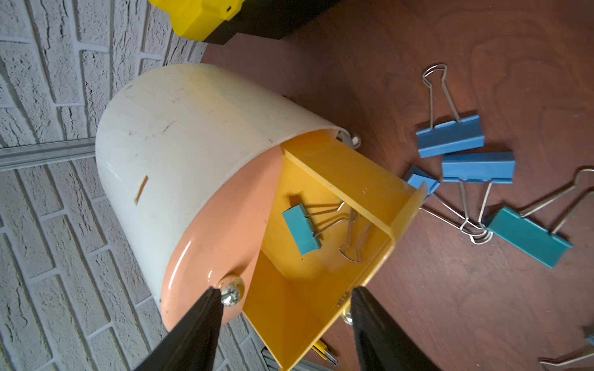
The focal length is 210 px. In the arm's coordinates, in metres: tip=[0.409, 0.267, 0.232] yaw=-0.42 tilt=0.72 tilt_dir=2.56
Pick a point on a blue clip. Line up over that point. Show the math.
Blue clip: at (454, 135)
Where the gripper would land: (406, 180)
Offset right in the picture ≈ 0.033 m
Offset up in the picture ≈ 0.051 m
Picture right, in the arm's axes = (cos(yaw), sin(yaw)) = (cos(-0.42), sin(-0.42)) = (0.913, -0.408)
Picture up, in the arm's axes = (-sin(yaw), cos(yaw)) = (0.408, 0.913)
Move = offset right × picture right + offset up × picture up = 0.033 × (0.913, -0.408) + 0.051 × (0.408, 0.913) = (0.051, 0.033) m
Goal = tip + move = (0.409, 0.267) + (0.051, 0.033) = (0.460, 0.300) m
Length of the move = √(0.051² + 0.033²) = 0.061 m
Lined up to begin with (within 0.02 m)? 0.061 ≥ 0.02, so no
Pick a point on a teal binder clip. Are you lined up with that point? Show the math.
Teal binder clip: at (529, 236)
Where the gripper would land: (406, 180)
Offset right in the picture ≈ 0.105 m
Offset up in the picture ≈ -0.027 m
Picture right, in the arm's axes = (cos(yaw), sin(yaw)) = (cos(-0.42), sin(-0.42)) = (0.913, -0.408)
Picture up, in the arm's axes = (-sin(yaw), cos(yaw)) = (0.408, 0.913)
Move = offset right × picture right + offset up × picture up = 0.105 × (0.913, -0.408) + (-0.027) × (0.408, 0.913) = (0.085, -0.067) m
Goal = tip + move = (0.409, 0.267) + (0.085, -0.067) = (0.494, 0.200) m
Length of the move = √(0.085² + (-0.067)²) = 0.108 m
Lined up (within 0.02 m)? 0.108 ≥ 0.02, so no
